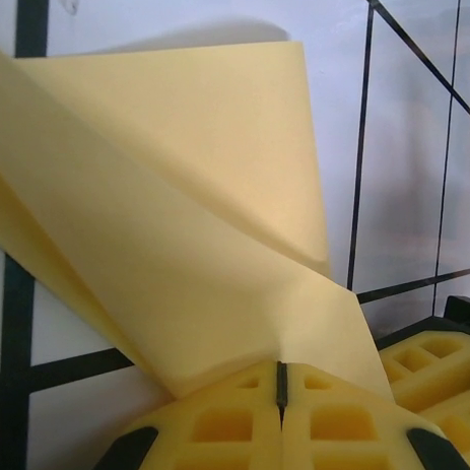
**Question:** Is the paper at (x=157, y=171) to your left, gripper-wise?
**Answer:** yes

